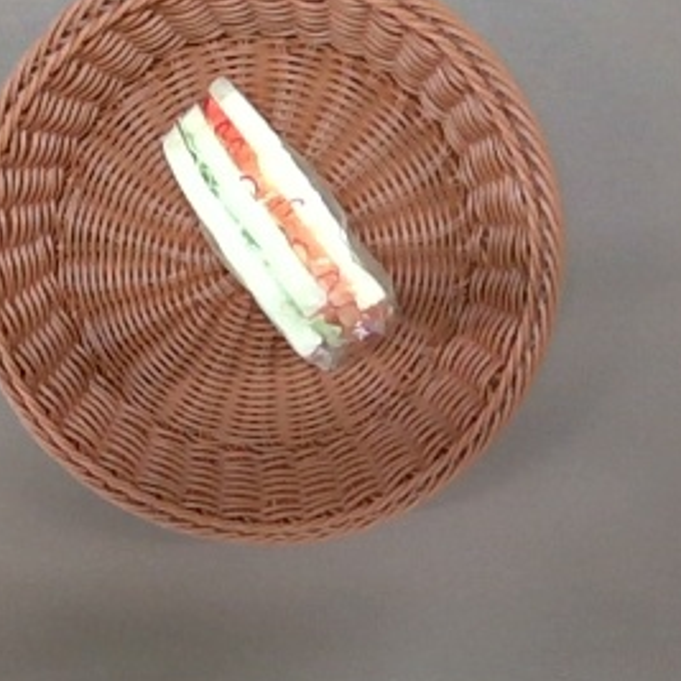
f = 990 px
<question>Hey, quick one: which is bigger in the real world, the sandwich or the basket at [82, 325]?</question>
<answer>The basket.</answer>
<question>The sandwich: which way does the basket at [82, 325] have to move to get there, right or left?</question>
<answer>Right.</answer>
